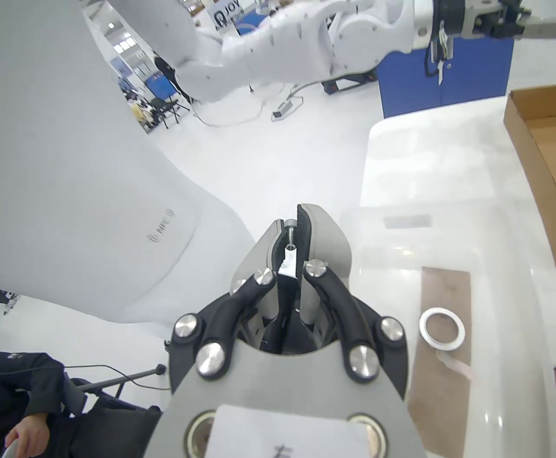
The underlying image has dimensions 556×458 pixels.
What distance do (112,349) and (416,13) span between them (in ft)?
6.87

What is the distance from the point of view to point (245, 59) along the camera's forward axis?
356 mm

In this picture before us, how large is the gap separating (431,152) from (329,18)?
30.9cm

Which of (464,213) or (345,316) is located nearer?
(345,316)

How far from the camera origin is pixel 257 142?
2219 millimetres

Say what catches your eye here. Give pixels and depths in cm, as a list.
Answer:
- small threaded screw [289,236]: 12.4 cm
- white label [283,433]: 4.3 cm

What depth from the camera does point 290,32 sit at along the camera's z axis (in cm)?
30.4

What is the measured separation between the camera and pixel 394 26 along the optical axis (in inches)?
10.73

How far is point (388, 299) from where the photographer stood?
30.2 centimetres

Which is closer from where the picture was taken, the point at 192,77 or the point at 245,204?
the point at 192,77

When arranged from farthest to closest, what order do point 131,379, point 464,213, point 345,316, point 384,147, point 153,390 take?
1. point 153,390
2. point 131,379
3. point 384,147
4. point 464,213
5. point 345,316

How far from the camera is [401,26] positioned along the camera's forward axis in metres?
0.27

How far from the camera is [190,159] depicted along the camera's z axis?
2.66 metres

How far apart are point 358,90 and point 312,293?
7.980 feet

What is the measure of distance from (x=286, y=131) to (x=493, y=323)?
84.55 inches

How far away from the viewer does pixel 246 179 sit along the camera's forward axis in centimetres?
190.8

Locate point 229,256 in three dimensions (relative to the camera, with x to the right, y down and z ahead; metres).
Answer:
(-0.071, 0.051, 0.278)

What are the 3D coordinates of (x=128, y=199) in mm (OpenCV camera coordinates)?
(-150, -18, 194)
